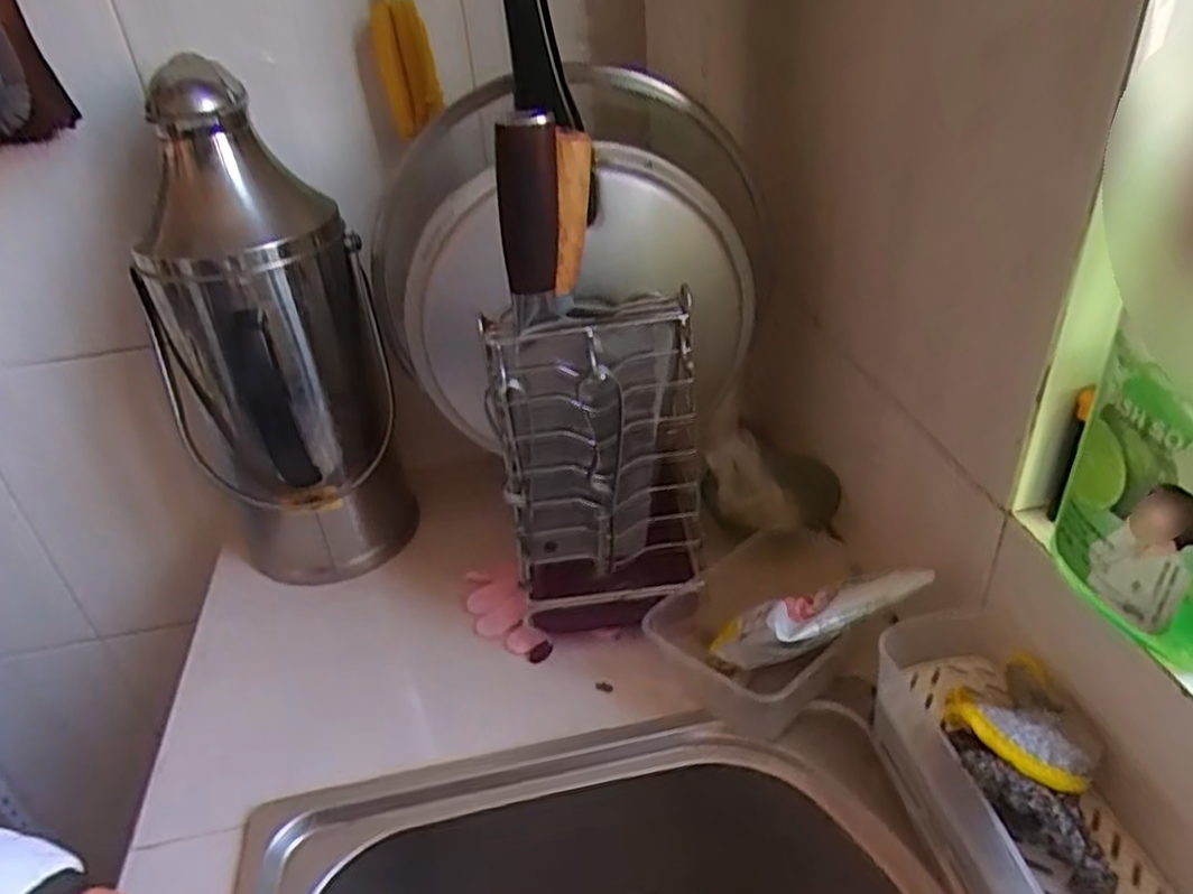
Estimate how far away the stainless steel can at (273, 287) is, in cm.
65.7
